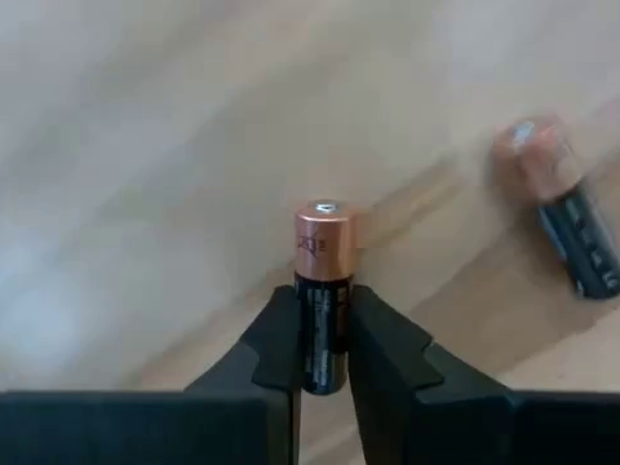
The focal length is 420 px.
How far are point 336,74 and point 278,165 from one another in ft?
0.08

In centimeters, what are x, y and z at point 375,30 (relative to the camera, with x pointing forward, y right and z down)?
(9.5, 1.5, -4.5)

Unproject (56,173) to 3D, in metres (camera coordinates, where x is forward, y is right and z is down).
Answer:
(0.096, -0.060, -0.014)

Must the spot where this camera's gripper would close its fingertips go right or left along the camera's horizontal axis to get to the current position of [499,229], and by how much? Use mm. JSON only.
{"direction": "right", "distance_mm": 45}

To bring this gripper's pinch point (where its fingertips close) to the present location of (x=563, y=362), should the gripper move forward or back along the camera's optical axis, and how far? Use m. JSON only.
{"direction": "forward", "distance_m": 0.020}

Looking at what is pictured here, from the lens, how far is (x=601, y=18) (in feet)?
0.33

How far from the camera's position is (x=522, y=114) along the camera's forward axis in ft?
0.34

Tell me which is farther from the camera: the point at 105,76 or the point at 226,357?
the point at 105,76

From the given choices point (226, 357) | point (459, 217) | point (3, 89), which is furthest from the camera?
point (459, 217)

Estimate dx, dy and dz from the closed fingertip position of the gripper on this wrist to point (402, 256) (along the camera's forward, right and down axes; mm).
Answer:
(3, 20, -14)

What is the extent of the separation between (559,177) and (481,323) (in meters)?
0.04

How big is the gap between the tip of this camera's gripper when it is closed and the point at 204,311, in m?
0.03

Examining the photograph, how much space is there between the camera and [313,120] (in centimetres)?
9.9

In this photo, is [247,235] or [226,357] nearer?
[226,357]

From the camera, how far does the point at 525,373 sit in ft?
0.42

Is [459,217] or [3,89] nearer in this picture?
[3,89]

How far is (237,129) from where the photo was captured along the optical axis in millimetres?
98

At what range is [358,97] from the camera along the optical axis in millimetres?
99

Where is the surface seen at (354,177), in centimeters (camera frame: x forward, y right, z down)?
(10.5, 1.1, -1.4)

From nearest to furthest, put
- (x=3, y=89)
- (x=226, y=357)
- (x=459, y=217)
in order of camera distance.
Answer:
(x=226, y=357)
(x=3, y=89)
(x=459, y=217)

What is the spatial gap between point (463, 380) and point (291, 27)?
0.08 meters

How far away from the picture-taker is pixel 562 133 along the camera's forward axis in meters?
0.11

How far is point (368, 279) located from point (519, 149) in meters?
0.05

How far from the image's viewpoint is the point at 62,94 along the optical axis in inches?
3.60

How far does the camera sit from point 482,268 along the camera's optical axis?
11.6 cm

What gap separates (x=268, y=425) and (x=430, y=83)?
86 millimetres

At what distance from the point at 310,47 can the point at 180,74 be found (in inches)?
1.18
